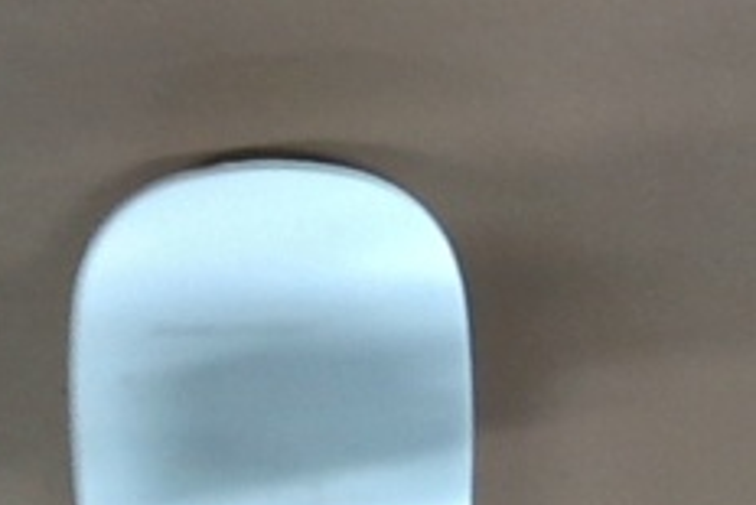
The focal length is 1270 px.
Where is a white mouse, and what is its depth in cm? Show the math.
Pixel: (275, 346)
Endpoints: (76, 454), (470, 454)
Apparent size = 470 - 76 = 394 px
True size ≈ 5.9 cm
Distance = focal length × true size / apparent size = 1270 × 5.9 / 394 = 19.0 cm
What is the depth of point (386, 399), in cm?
18.9
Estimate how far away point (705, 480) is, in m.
0.21
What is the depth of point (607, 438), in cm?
20.9
